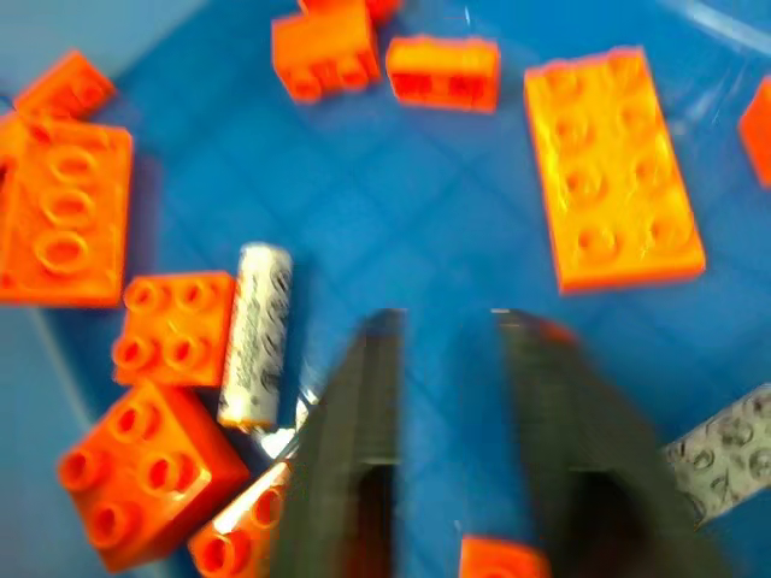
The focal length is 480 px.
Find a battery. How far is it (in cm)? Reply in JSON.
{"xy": [247, 408], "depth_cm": 12.1}
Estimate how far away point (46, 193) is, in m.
0.148
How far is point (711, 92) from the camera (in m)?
0.132
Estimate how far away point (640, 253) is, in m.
0.113
